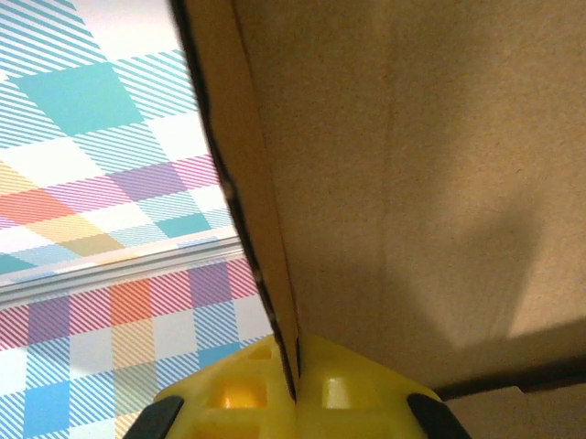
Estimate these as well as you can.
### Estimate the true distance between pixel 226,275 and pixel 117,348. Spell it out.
two hundred sixty-six millimetres

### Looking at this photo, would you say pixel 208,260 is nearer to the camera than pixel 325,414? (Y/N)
N

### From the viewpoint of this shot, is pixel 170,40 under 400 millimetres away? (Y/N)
Y

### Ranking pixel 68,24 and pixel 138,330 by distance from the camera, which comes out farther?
pixel 138,330

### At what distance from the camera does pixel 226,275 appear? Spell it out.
seven hundred ninety millimetres

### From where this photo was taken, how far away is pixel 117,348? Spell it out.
seven hundred thirty-seven millimetres

